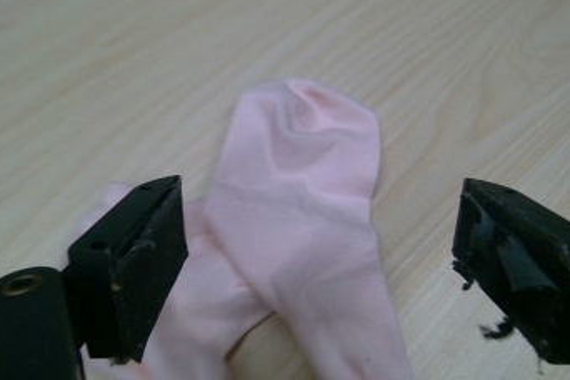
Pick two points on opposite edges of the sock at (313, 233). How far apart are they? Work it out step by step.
Real size ~ 7.5 cm
Opposite edges: (222, 246), (371, 226)
Size in pixels = sqrt((371 - 222)**2 + (246 - 226)**2) = 150 px
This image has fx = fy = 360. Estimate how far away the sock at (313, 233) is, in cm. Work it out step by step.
Distance from the camera = focal length * real size / size in pixels = 360 * 7.5 / 150 = 18.0 cm
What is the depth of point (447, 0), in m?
0.258
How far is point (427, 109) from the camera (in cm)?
21.7
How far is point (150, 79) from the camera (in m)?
0.221
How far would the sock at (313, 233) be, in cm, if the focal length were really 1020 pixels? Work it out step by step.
Distance from the camera = focal length * real size / size in pixels = 1020 * 7.5 / 150 = 51.0 cm
